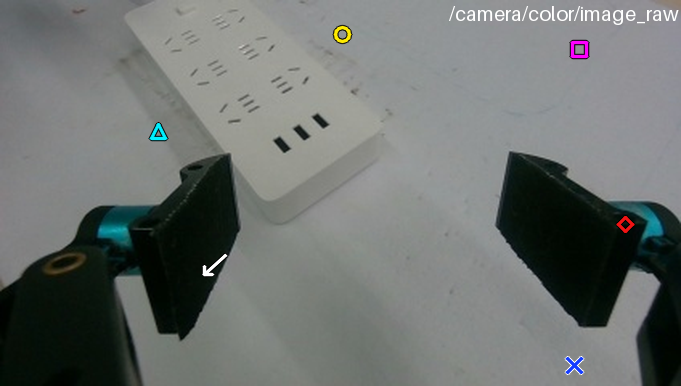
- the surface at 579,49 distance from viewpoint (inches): 11.0
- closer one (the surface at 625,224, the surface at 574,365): surface at 625,224
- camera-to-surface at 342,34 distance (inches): 11.7
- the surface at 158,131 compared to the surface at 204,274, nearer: surface at 204,274
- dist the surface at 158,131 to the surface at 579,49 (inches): 13.1
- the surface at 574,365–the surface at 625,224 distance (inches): 5.5
